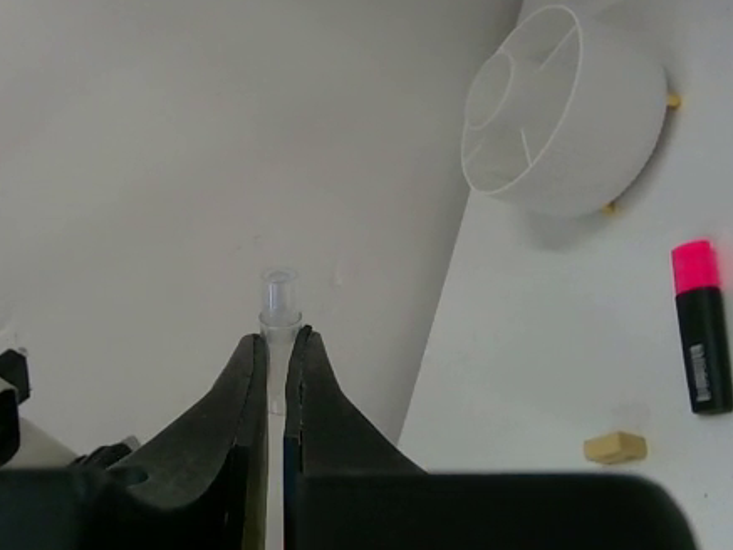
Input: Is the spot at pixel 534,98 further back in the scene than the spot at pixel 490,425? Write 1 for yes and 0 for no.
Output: 0
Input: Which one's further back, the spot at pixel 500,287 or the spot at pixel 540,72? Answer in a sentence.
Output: That would be the spot at pixel 500,287.
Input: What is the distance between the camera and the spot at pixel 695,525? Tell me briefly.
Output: Depth: 38.7 centimeters.
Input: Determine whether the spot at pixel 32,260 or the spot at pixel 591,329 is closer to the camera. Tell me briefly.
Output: The spot at pixel 591,329, by the look of it.
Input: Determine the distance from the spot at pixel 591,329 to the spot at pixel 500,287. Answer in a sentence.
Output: That's roughly 14.1 centimeters.
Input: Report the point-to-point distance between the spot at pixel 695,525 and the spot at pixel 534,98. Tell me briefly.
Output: 29.2 centimeters
